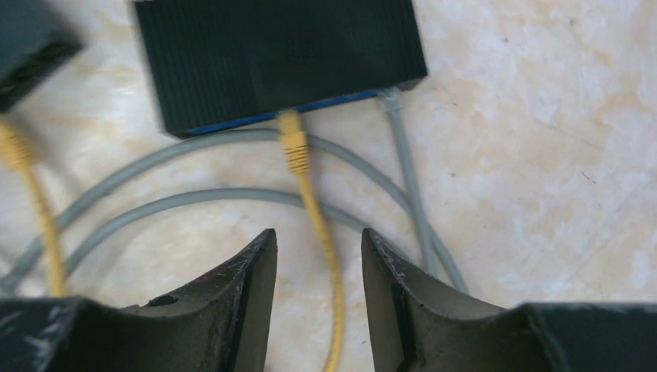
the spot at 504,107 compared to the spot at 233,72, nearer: the spot at 233,72
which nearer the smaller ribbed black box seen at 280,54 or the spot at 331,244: the smaller ribbed black box seen at 280,54
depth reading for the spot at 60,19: 0.18m
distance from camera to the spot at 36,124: 0.18m
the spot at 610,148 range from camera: 0.22m
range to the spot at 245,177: 0.19m
